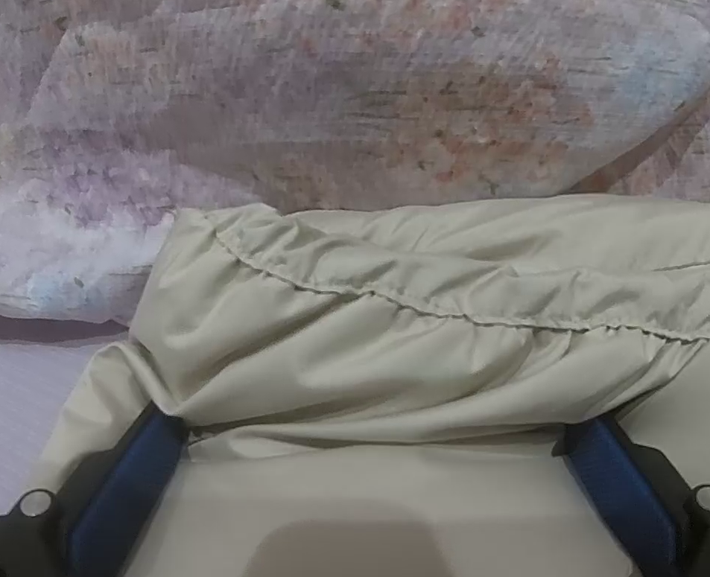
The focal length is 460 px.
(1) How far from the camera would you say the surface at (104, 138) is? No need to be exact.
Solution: It's 13 centimeters away.
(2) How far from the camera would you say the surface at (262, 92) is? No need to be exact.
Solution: It's 11 centimeters away.
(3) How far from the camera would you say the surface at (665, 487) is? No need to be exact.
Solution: It's 7 centimeters away.
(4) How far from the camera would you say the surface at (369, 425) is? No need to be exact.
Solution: It's 10 centimeters away.
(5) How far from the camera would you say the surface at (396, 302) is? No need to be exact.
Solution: It's 10 centimeters away.
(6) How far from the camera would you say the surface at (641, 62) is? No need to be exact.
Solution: It's 10 centimeters away.
